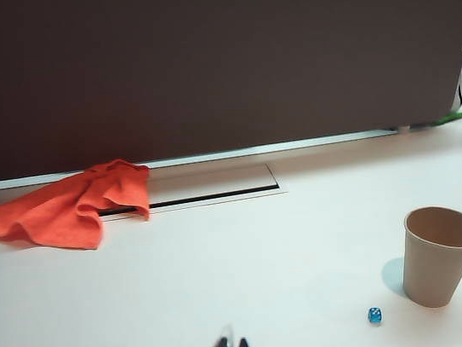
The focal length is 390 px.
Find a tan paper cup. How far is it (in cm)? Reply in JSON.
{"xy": [444, 236], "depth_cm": 42.9}
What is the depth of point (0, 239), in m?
0.55
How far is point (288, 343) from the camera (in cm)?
39.6
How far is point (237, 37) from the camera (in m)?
0.62
